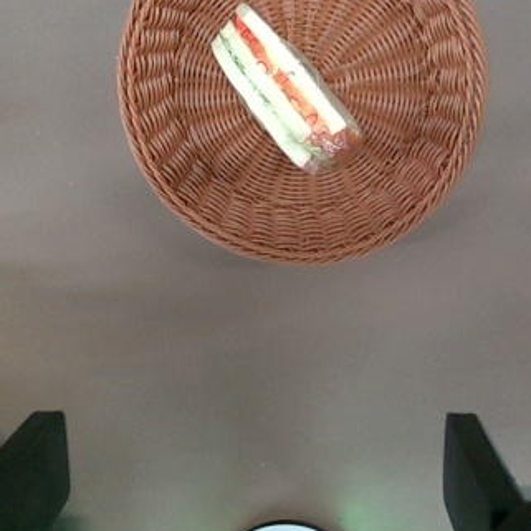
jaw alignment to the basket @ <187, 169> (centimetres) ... left 9; up 3
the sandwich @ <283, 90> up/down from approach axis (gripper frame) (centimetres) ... up 9
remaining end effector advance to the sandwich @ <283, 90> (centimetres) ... 32
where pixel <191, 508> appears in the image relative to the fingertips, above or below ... below
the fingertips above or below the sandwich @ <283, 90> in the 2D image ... below
